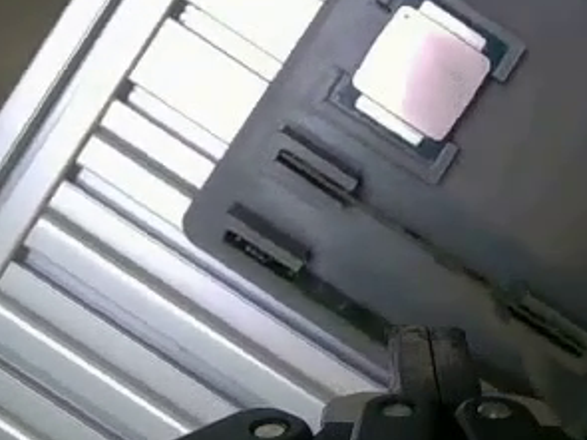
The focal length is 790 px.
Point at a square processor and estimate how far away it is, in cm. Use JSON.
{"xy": [424, 66], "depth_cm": 29.5}
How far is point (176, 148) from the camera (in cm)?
32.0
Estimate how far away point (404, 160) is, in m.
0.299
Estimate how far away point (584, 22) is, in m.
0.308
